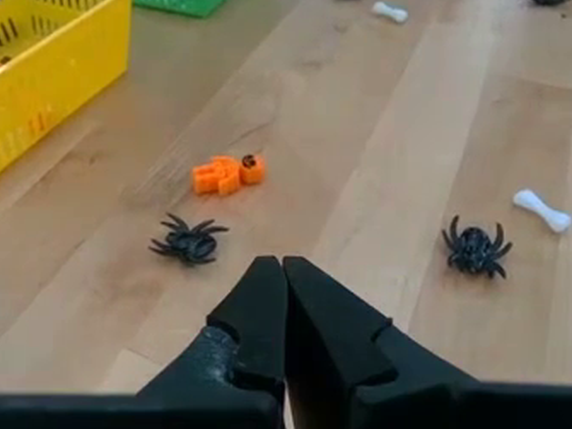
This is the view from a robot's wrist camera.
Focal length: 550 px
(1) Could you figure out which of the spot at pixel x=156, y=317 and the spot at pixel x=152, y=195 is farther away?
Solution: The more distant is the spot at pixel x=152, y=195.
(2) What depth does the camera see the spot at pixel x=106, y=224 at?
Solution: Maybe 24.6 centimetres.
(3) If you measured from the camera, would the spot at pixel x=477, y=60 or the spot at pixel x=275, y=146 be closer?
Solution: It looks like the spot at pixel x=275, y=146 is nearer.
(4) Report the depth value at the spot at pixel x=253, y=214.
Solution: About 25.3 centimetres from the camera.
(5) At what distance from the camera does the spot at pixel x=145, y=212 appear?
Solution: The depth is 25.2 centimetres.
